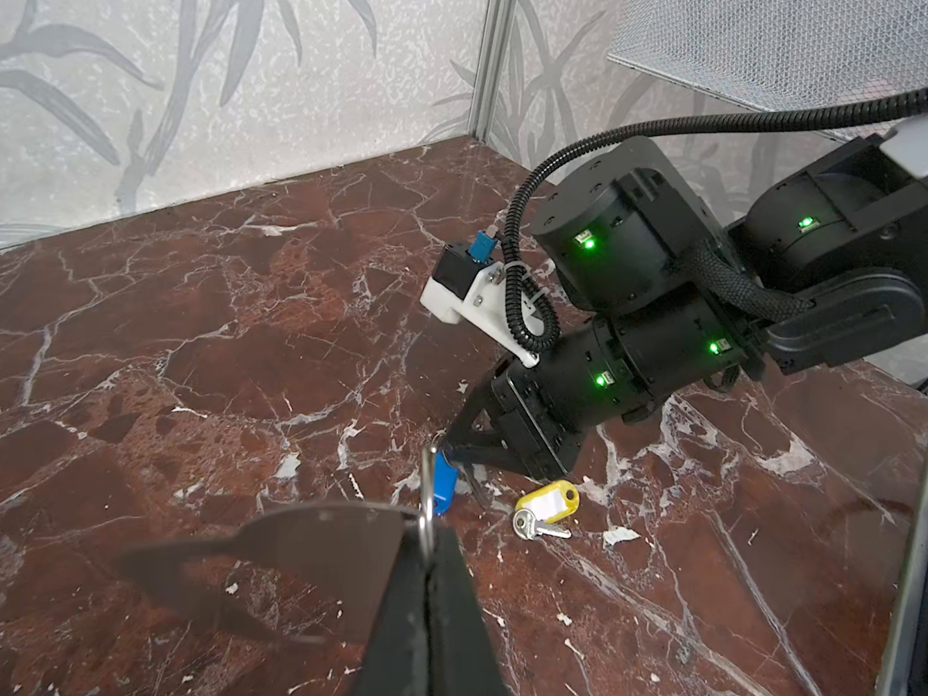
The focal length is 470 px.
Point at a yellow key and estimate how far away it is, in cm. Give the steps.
Location: (546, 508)
Opposite edges: (514, 511), (577, 508)
Apparent span = √((577 - 514)² + (511 - 508)²) = 63 px
Actual span ≈ 4.6 cm
Distance = focal length · actual span / apparent span = 470 · 4.6 / 63 = 34.3 cm
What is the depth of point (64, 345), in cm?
39.2
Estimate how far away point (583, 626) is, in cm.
29.0
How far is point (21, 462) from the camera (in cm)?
31.7
